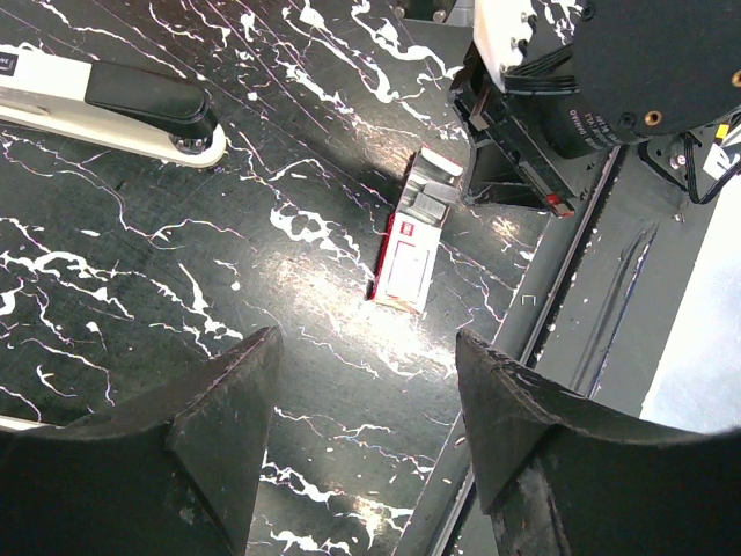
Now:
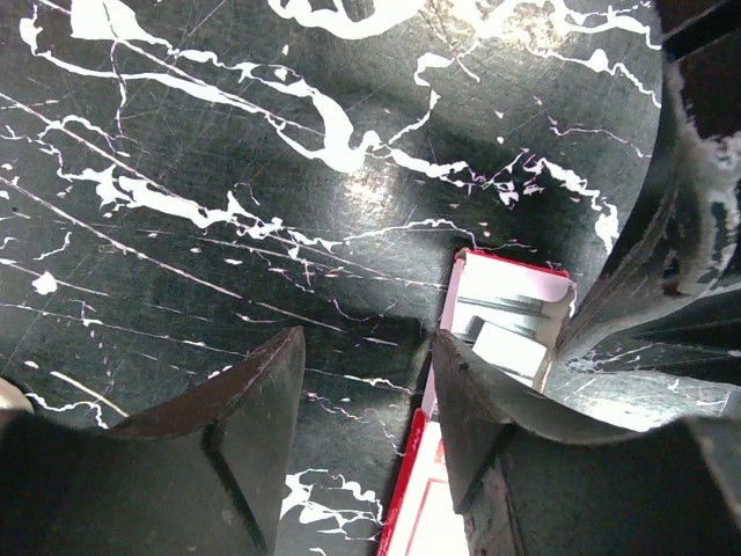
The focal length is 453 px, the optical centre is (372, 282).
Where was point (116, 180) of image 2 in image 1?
[295, 70]
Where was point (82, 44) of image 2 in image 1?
[301, 22]
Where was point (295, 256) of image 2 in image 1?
[354, 125]
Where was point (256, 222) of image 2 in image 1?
[343, 106]
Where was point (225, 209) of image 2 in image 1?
[333, 96]
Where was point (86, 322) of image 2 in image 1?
[262, 117]
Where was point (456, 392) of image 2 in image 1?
on the gripper
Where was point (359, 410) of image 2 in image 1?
[362, 202]
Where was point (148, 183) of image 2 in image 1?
[307, 76]
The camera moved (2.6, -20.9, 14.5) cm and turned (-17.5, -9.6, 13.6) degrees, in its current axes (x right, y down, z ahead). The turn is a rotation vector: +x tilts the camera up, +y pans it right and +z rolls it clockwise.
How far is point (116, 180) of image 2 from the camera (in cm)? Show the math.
Match in image 1: (295, 70)
Lens distortion: small
With the camera's turn undone = (295, 70) rotated by (17.5, 9.6, -13.6) degrees = (289, -101)
Shift in y = -101 - 180 = -281 px
Pixels from centre = -101 - 282 = -383 px
Depth = (focal length * move down - pixels from centre * move ahead) / shift = (453 * (-20.9) - (-383) * 14.5) / (-281) = (-9467.7 - (-5553.5)) / (-281) = -3914.2 / (-281) = 13.9 cm
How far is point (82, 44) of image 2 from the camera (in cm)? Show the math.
Match in image 1: (301, 22)
Lens distortion: small
With the camera's turn undone = (301, 22) rotated by (17.5, 9.6, -13.6) degrees = (277, -173)
Shift in y = -173 - 44 = -217 px
Pixels from centre = -173 - 282 = -455 px
Depth = (focal length * move down - pixels from centre * move ahead) / shift = (453 * (-20.9) - (-455) * 14.5) / (-217) = (-9467.7 - (-6597.5)) / (-217) = -2870.2 / (-217) = 13.2 cm
